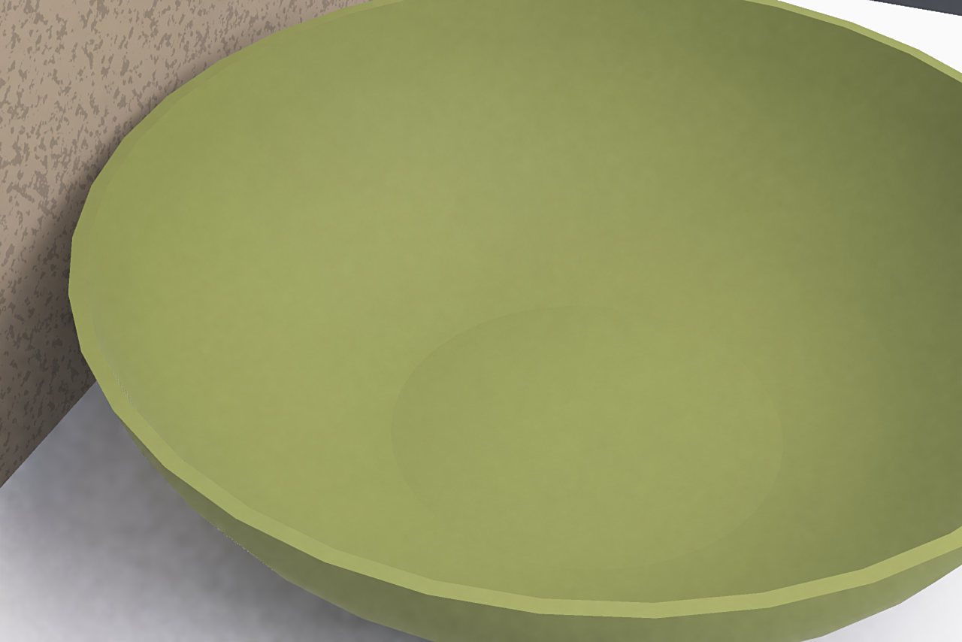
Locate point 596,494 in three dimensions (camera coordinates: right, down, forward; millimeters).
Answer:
(22, 34, 361)

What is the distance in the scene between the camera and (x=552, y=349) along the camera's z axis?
1.296 feet

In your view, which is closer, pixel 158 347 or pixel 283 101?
pixel 158 347

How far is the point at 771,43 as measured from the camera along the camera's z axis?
1.353ft

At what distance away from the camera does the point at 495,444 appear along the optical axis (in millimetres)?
372

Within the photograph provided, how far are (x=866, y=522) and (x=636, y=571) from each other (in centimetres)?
4.4

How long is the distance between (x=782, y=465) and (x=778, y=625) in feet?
0.299

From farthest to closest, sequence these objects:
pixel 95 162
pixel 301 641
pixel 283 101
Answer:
pixel 283 101, pixel 95 162, pixel 301 641

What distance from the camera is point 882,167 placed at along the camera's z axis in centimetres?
40.0

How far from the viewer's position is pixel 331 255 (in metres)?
0.401

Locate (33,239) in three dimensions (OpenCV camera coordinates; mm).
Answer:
(-85, -16, 356)

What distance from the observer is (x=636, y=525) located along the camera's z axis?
1.162 feet

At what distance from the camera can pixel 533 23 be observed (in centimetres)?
42.0

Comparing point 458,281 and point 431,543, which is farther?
point 458,281

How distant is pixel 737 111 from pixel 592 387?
0.251 feet

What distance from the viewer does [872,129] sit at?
1.318ft

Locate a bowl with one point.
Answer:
(551, 315)

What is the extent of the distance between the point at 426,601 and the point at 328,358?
4.68 inches
